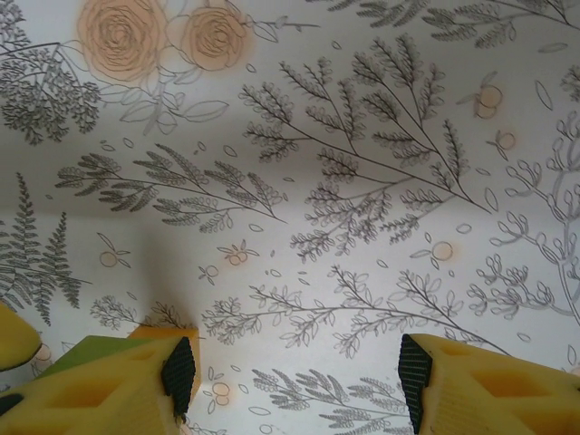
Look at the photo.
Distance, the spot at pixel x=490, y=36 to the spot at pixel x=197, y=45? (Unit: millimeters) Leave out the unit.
124
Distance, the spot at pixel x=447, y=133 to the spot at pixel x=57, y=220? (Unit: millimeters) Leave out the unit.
187
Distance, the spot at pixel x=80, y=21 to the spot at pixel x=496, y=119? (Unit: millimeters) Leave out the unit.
186
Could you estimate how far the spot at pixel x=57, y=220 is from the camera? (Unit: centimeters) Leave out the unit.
17.2
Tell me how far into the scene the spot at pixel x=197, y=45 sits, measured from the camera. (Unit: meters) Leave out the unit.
0.153
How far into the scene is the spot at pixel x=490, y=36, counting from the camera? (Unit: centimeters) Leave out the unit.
14.5
